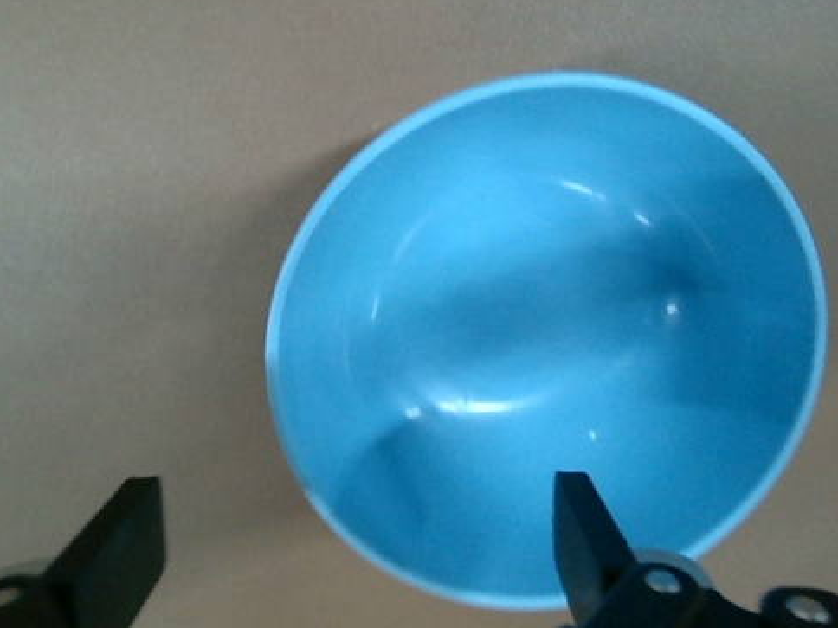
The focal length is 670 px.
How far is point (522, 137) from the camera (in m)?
0.178
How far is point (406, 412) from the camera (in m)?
0.196
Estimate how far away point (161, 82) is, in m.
0.191
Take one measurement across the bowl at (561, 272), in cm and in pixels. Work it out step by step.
Physical size ≈ 13.4 cm
Edges: (280, 433), (811, 238)
Size in pixels = √((811 − 280)² + (433 − 238)²) = 566 px
